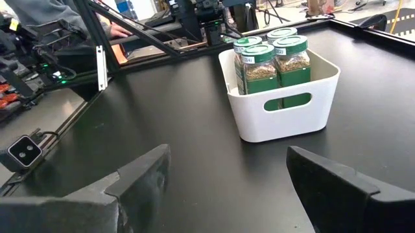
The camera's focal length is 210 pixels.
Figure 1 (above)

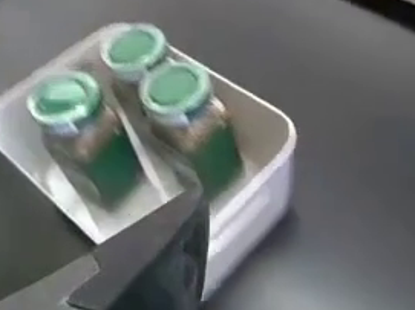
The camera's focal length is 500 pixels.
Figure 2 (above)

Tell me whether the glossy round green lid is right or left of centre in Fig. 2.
left
